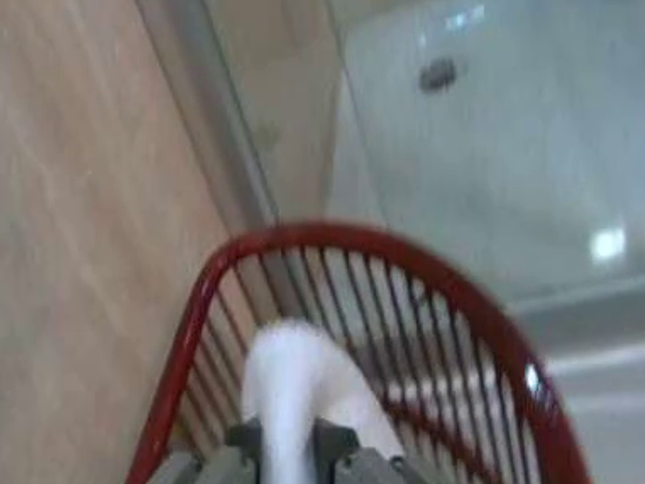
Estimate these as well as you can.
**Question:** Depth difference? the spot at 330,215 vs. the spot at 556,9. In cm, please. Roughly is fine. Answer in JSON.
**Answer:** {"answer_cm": 9}

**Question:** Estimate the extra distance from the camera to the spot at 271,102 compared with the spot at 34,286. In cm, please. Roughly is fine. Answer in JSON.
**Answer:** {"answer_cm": 17}

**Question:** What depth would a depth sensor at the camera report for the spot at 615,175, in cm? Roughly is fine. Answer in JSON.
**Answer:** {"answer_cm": 48}

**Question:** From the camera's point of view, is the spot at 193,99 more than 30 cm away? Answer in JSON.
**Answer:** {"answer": true}

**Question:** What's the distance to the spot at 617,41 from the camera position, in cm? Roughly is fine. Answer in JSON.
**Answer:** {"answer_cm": 44}

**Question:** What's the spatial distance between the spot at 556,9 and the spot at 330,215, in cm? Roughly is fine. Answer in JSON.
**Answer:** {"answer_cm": 22}

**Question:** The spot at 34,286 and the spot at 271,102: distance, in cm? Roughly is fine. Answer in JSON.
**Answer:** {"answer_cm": 24}

